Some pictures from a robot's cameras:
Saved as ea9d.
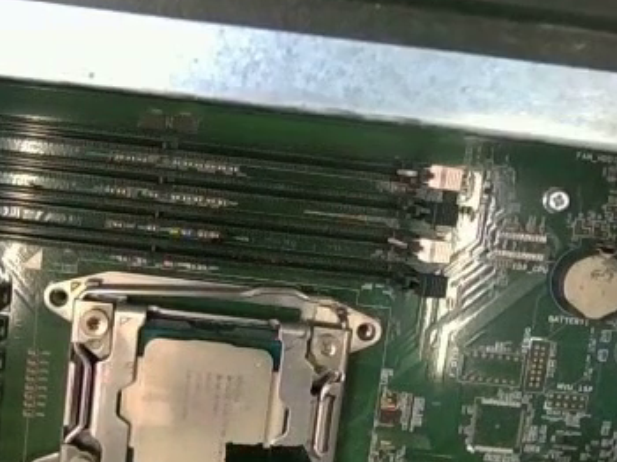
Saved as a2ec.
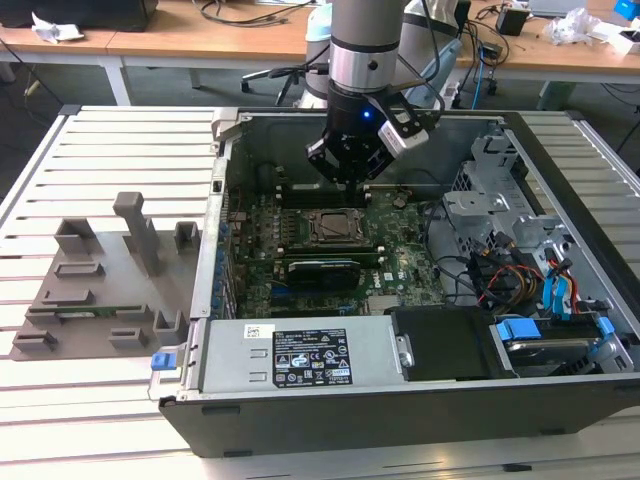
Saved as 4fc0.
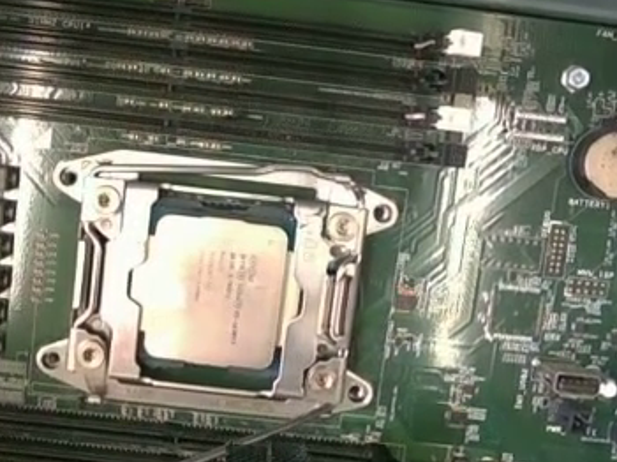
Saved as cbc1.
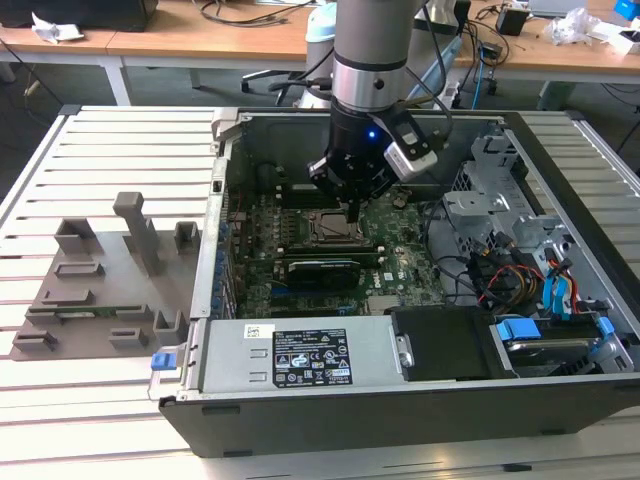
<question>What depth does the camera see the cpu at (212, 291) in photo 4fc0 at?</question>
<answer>20.4 centimeters</answer>
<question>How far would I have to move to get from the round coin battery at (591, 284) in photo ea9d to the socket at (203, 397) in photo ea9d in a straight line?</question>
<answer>12.2 centimeters</answer>
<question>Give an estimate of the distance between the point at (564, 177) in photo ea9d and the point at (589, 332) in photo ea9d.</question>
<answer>5.0 centimeters</answer>
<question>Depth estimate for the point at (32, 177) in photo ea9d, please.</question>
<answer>20.1 centimeters</answer>
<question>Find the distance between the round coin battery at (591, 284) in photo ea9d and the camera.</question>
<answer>22.2 centimeters</answer>
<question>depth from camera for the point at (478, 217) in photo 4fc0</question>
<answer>22.0 centimeters</answer>
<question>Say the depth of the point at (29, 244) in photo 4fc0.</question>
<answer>20.3 centimeters</answer>
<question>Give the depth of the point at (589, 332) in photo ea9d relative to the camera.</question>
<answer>23.1 centimeters</answer>
